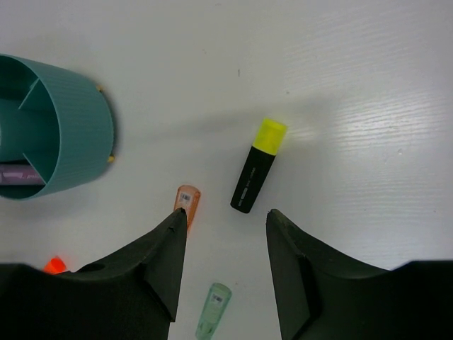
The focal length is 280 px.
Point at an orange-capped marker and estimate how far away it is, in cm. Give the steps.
Location: (187, 195)
Edge pixels: (174, 204), (195, 210)
Size in the image = sqrt((195 - 174)**2 + (210 - 204)**2) = 22 px
True size ~ 2.6 cm
Depth = focal length * true size / size in the image = 280 * 2.6 / 22 = 33.1 cm
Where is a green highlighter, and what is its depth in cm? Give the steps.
Location: (219, 295)
Edge pixels: (203, 308), (220, 317)
Size in the image = sqrt((220 - 203)**2 + (317 - 308)**2) = 19 px
True size ~ 2.4 cm
Depth = focal length * true size / size in the image = 280 * 2.4 / 19 = 35.4 cm
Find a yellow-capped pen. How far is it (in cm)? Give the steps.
Location: (272, 131)
Edge pixels: (237, 209), (276, 121)
Size in the image = sqrt((276 - 237)**2 + (209 - 121)**2) = 96 px
True size ~ 10.3 cm
Depth = focal length * true size / size in the image = 280 * 10.3 / 96 = 30.0 cm
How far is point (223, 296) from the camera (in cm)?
33.4
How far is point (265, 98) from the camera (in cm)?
29.4
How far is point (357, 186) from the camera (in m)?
0.281
